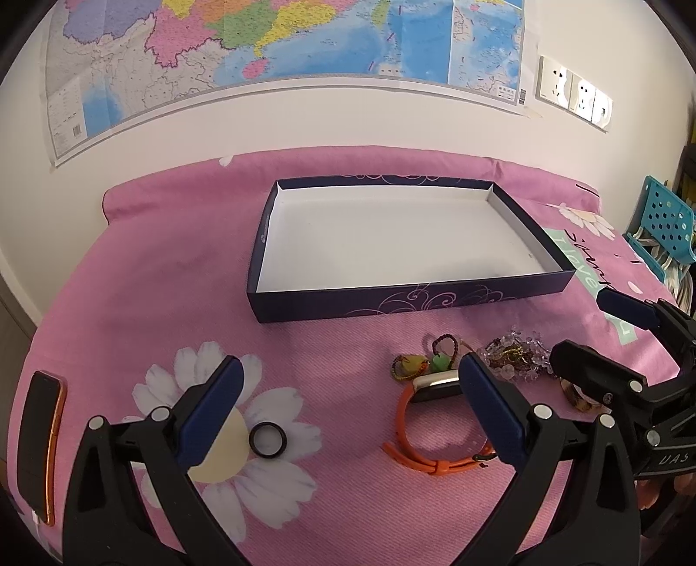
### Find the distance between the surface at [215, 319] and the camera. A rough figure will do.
19 centimeters

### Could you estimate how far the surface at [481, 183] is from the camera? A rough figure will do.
33 centimeters

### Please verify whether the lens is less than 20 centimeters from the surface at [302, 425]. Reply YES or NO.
YES

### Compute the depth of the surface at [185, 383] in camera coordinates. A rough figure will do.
15 centimeters

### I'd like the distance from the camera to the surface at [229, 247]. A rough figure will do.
25 centimeters

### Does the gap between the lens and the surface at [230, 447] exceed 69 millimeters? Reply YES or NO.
YES

